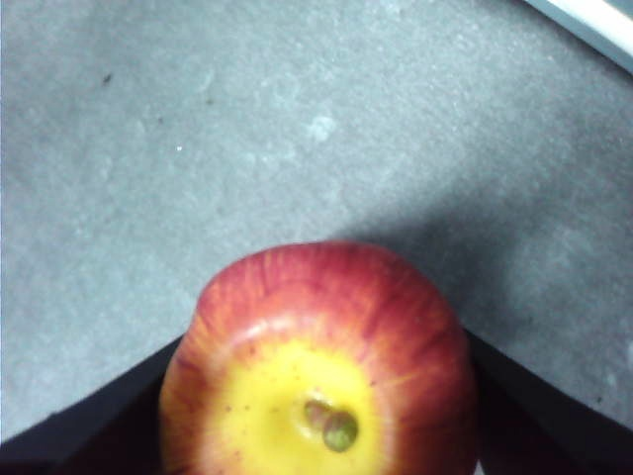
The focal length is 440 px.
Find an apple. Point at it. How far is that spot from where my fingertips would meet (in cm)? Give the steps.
Where the fingertips would meet: pixel (327, 343), depth ~ 12.3 cm
Apple: pixel (321, 360), depth ~ 7.9 cm
Forward = object depth - fingertip depth = 7.9 - 12.3 = -4.4 cm
Right of the fingertips ~ -0.1 cm
Down from the fingertips ~ -0.8 cm
Distance = sqrt(forward**2 + right**2 + down**2) = sqrt((-4.4)**2 + (-0.1)**2 + (-0.8)**2) = 4.5 cm
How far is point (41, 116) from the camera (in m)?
0.168
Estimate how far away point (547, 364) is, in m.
0.134
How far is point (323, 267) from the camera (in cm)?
8.4
